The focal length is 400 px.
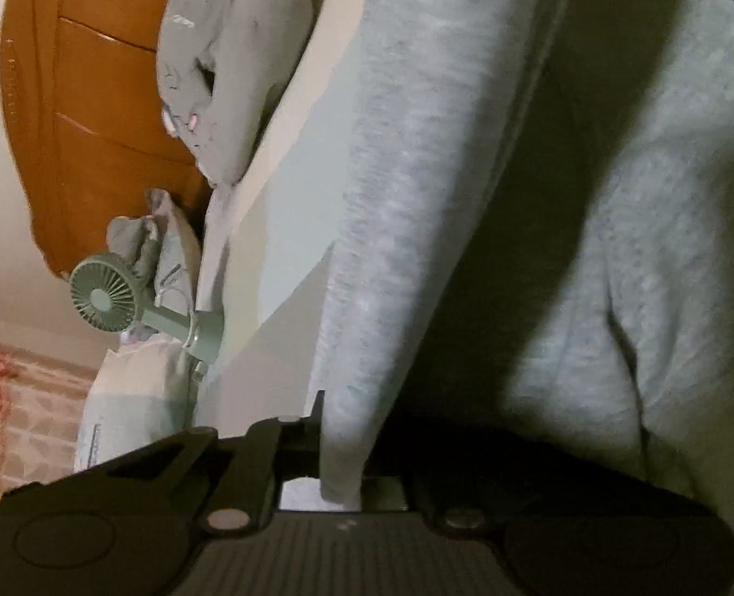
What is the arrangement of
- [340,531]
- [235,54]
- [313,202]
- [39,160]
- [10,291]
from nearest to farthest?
1. [340,531]
2. [313,202]
3. [235,54]
4. [39,160]
5. [10,291]

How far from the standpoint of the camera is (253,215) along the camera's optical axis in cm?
41.0

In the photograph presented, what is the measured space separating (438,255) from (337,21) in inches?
13.47

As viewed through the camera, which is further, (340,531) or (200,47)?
(200,47)

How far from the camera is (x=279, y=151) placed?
0.368m

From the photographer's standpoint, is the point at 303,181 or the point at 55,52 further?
the point at 55,52

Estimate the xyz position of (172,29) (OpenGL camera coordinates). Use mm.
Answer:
(-271, 386, -430)

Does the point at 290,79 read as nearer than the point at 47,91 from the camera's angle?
Yes

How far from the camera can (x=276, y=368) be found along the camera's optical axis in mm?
248

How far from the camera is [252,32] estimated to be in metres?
0.354

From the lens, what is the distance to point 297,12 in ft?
1.143

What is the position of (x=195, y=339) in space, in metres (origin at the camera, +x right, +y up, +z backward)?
(-0.198, -0.047, -0.435)

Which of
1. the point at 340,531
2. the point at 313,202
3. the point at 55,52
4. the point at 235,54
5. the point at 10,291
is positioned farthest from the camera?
the point at 10,291

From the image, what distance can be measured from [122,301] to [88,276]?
0.053 meters

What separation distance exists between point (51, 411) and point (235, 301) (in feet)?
6.661

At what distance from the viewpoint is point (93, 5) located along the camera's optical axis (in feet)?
1.417

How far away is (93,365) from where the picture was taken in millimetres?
1885

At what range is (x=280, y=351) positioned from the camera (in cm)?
24.7

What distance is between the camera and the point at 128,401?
48.8 cm

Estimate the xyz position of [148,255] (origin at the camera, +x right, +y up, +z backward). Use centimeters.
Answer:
(-46.9, 9.5, -77.7)

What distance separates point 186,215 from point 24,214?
795mm

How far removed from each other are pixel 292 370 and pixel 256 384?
71 mm

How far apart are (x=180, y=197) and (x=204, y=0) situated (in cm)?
52.9
